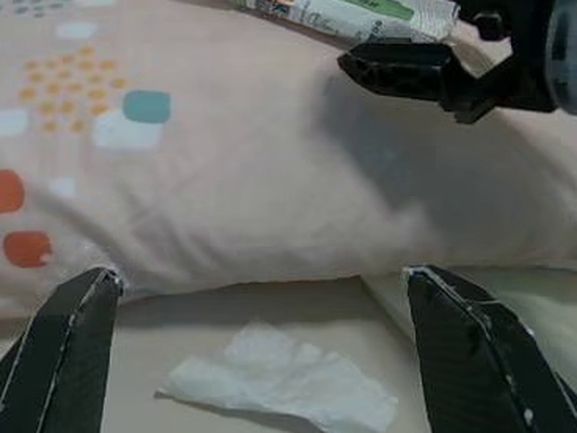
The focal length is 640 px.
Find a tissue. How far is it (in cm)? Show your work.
Pixel: (267, 371)
Edges: (208, 357), (396, 408)
Apparent size = √((396 − 208)² + (408 − 357)²) = 195 px
Actual size ≈ 10.9 cm
Depth = focal length × actual size ÷ apparent size = 640 × 10.9 ÷ 195 = 35.8 cm
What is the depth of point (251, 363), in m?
0.371
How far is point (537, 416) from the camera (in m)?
0.073
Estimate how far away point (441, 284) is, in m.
0.103
